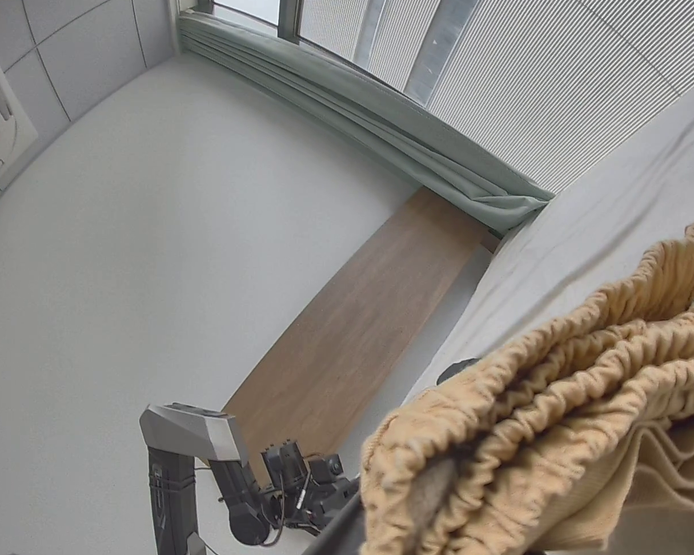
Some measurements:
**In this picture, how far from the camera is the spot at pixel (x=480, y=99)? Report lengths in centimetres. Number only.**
100.9

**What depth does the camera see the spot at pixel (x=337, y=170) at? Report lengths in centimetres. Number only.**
143.3

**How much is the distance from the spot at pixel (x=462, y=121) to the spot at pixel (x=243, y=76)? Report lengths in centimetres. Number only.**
133.3

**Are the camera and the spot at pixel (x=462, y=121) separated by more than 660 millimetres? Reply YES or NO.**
YES

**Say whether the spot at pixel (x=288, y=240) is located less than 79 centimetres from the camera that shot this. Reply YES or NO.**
NO

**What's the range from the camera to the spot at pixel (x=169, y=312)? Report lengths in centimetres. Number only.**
108.4

